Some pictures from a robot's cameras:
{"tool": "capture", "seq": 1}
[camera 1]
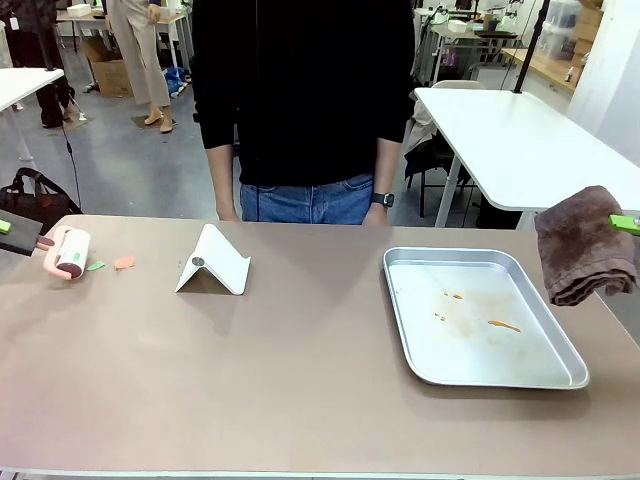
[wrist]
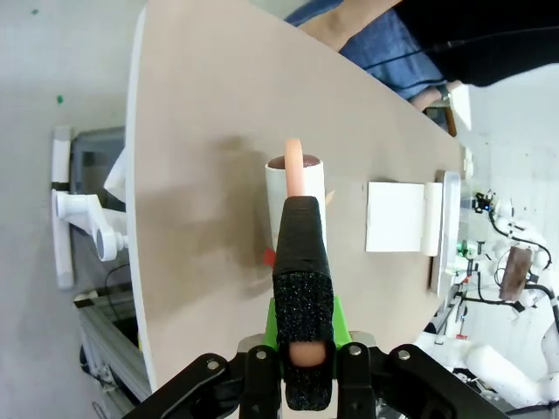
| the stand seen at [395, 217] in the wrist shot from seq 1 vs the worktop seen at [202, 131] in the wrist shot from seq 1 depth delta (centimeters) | 21.4 |
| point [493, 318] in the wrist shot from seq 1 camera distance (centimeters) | 302.7 |
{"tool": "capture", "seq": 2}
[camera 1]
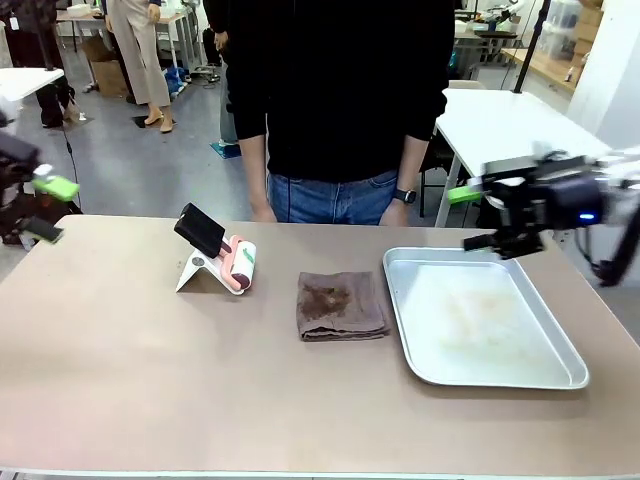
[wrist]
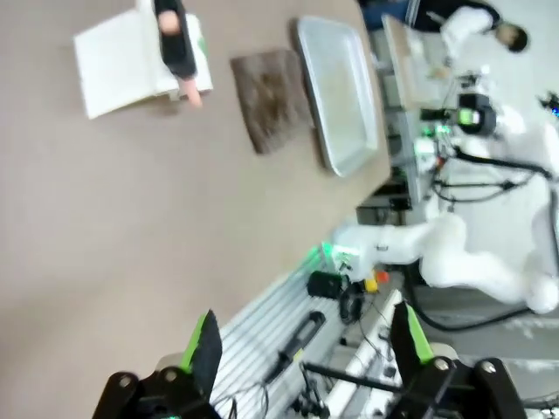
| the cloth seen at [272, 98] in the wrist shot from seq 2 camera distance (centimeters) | 51.4 |
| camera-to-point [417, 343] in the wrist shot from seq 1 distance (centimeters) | 101.8 |
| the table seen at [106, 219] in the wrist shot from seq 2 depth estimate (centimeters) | 31.9 |
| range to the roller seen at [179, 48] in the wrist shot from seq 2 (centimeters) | 21.9 |
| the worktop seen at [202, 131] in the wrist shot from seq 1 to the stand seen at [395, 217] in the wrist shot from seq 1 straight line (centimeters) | 31.7 |
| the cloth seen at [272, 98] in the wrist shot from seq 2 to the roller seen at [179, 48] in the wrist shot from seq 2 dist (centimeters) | 31.0 |
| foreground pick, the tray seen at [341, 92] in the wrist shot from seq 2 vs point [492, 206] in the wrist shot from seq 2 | tray seen at [341, 92] in the wrist shot from seq 2 |
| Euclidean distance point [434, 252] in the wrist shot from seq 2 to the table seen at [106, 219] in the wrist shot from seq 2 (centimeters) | 76.0 |
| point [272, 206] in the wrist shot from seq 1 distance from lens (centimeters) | 23.4 |
